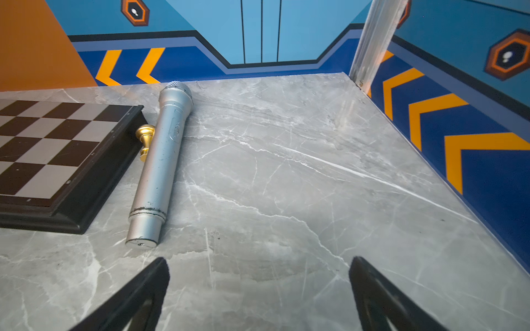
<question>Compared with the silver microphone, does the brass knob have more room between it and the photo's top edge?</question>
<answer>No</answer>
<question>Plotting raw top-origin pixel (x, y) centers on a standard y-up chart, which point sits nearer the chart's bottom, the brass knob or the silver microphone?</question>
<answer>The brass knob</answer>
<question>If the robot turns its camera a little to the right, does the brass knob move toward the middle of the view?</question>
<answer>No</answer>
